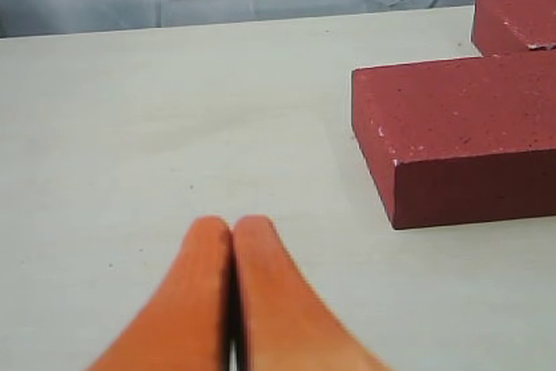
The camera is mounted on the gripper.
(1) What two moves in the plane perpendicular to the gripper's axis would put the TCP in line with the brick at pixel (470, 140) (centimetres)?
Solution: right: 14.3 cm, then down: 9.0 cm
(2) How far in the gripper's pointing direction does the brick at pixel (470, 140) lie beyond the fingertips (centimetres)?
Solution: 25.2 cm
